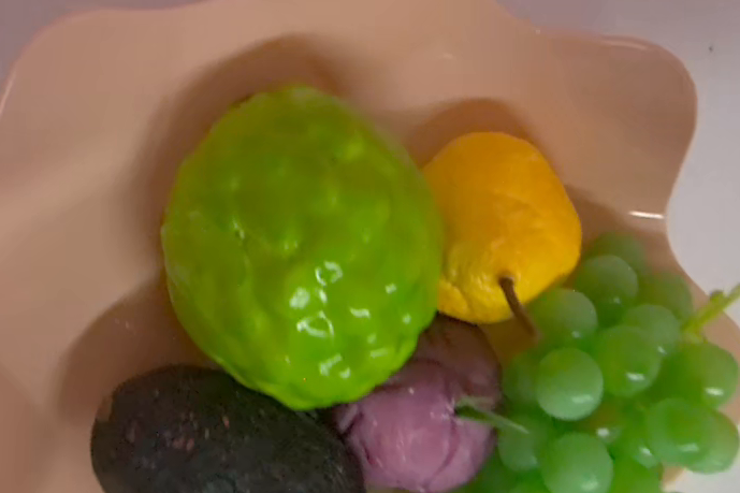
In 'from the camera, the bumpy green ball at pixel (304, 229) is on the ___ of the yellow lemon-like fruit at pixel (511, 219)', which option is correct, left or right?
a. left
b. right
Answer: a.
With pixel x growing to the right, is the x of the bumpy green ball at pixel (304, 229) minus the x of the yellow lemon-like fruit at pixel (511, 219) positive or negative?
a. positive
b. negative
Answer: b.
